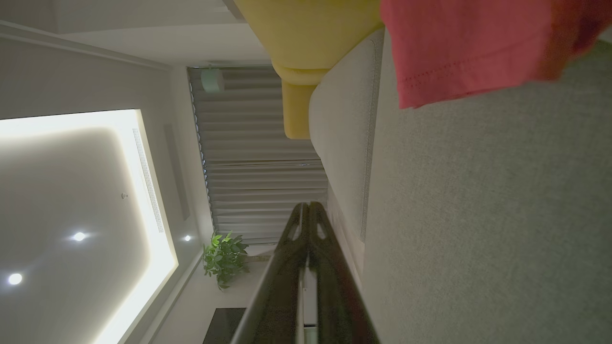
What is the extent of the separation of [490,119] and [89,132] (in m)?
3.006

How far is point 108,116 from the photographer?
234.1cm

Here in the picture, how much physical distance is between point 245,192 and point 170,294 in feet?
5.885

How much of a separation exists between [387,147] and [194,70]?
12.445 ft

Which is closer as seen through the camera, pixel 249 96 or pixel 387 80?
pixel 387 80

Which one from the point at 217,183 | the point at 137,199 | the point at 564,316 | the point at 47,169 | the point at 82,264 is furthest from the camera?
the point at 217,183

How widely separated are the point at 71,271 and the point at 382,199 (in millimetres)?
2840

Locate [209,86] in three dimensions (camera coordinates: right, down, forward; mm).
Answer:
(-1194, -1285, 2864)

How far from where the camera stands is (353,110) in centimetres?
59.4

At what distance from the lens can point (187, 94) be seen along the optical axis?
334.5cm

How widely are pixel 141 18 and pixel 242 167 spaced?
243.6cm

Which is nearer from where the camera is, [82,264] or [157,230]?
[82,264]

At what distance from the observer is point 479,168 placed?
5.98 inches

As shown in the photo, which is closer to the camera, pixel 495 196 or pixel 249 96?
pixel 495 196

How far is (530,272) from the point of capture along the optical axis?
0.392ft

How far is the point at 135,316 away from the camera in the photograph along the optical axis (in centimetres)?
254.5

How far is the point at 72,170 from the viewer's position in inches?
79.07

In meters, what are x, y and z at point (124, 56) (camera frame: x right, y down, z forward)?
(-1.809, -1.338, 2.256)

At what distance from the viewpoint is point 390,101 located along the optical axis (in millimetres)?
302

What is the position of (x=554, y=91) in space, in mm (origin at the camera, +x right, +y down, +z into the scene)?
(118, -47, 106)

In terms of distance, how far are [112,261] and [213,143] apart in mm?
2016

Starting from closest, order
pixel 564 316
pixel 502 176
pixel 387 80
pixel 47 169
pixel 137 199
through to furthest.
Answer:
pixel 564 316 < pixel 502 176 < pixel 387 80 < pixel 47 169 < pixel 137 199

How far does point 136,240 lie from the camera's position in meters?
2.847
